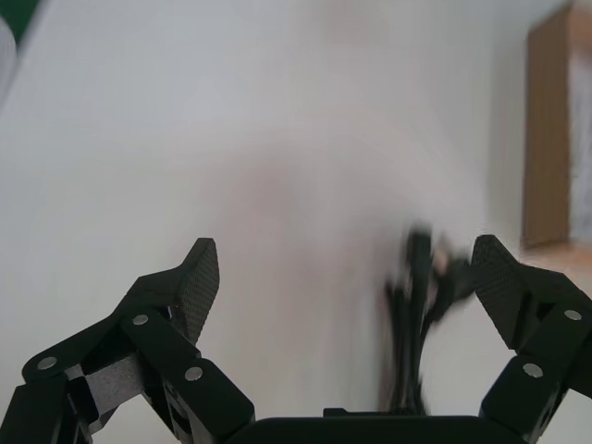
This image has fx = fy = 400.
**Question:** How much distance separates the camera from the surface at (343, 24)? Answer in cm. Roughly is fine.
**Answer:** 32 centimetres

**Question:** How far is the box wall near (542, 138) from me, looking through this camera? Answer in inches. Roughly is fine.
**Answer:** 13 inches

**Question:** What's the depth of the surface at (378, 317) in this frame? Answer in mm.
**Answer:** 277 millimetres

